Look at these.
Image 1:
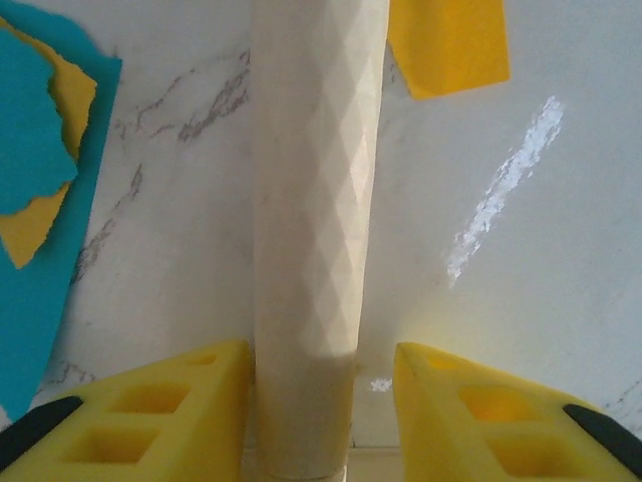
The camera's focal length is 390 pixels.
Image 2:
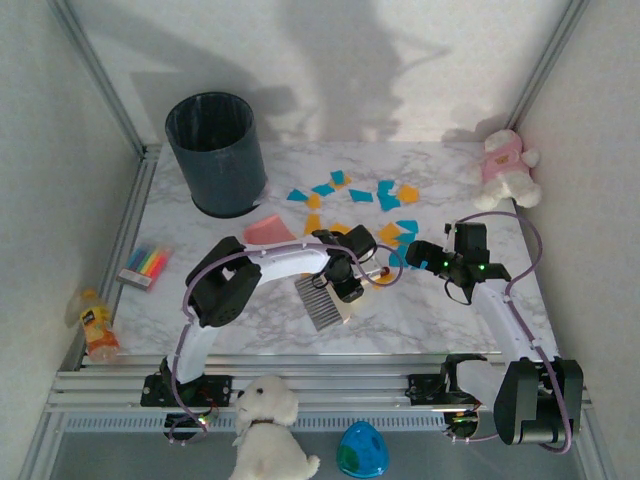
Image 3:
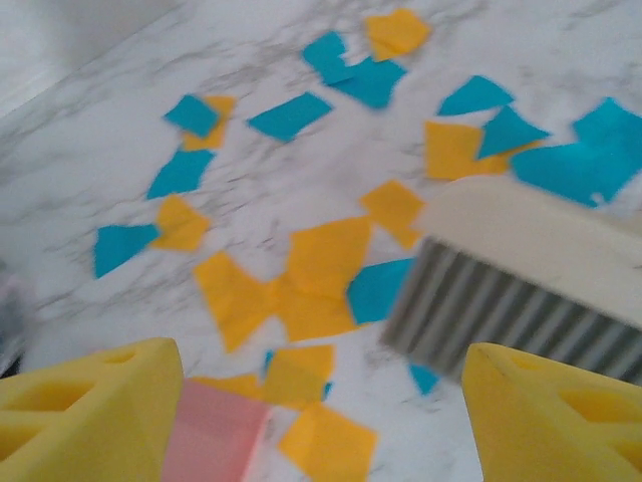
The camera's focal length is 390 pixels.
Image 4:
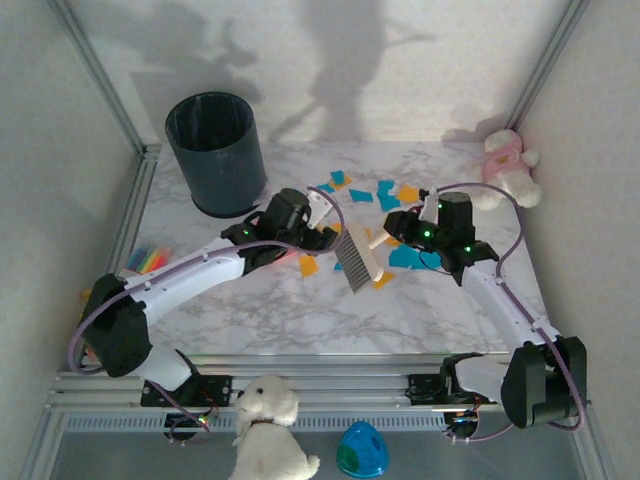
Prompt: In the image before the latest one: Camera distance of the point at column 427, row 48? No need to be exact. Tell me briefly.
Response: Roughly 39 centimetres.

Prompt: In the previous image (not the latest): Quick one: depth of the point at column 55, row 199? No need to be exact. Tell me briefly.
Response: Roughly 37 centimetres.

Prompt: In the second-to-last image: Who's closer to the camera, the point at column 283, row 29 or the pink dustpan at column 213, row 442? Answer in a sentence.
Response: It's the pink dustpan at column 213, row 442.

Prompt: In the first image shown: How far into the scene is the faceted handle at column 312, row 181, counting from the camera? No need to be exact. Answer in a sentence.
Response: It's 6 centimetres away.

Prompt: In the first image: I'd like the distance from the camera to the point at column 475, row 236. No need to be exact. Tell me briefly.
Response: Depth: 9 centimetres.

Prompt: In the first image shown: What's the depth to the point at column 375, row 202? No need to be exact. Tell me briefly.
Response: Around 8 centimetres.

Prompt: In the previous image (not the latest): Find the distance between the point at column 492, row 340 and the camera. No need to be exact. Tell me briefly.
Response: Around 17 centimetres.

